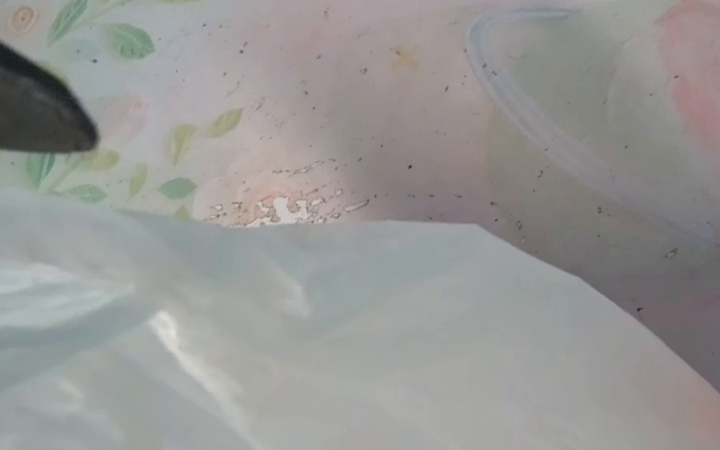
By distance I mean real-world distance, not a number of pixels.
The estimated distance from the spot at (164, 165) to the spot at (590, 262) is 30 cm.
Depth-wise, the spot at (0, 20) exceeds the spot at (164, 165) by 11 cm.
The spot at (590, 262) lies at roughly 30 cm from the camera.
